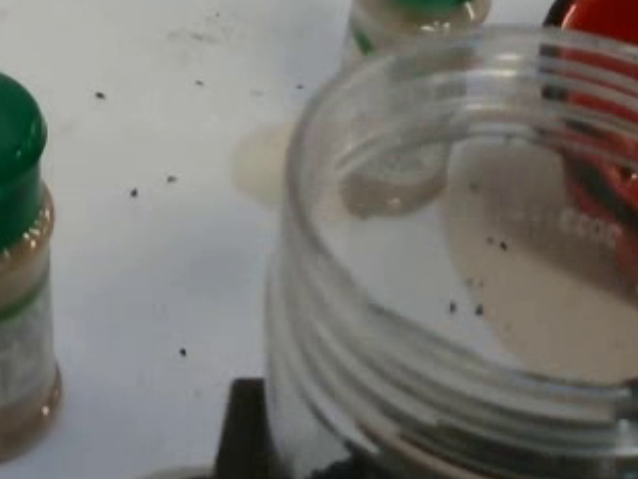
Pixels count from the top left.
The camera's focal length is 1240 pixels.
From where this photo was taken, how far away is pixel [273, 242]? Report lengths in mm. Return JSON. Answer: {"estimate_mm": 384}
What is the distance between the camera and pixel [250, 7]? Report lengths in mm. Return JSON. Answer: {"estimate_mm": 462}
Work out how far pixel [228, 349] is from the camera's viewpoint. Report lengths in mm. Return JSON. Answer: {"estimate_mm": 354}
closer one? pixel [13, 341] / pixel [112, 184]
Return JSON. Answer: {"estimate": "pixel [13, 341]"}
Find the depth of pixel [259, 277]. Report lengths in mm. Return JSON. Answer: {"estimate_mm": 374}
What's the z-distance of pixel [56, 300] from the camera? Report lengths in mm. Return JSON. Answer: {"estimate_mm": 358}
How far from pixel [56, 300] is pixel [112, 184]? Report lengths in mm. Return JSON. Answer: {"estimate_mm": 50}
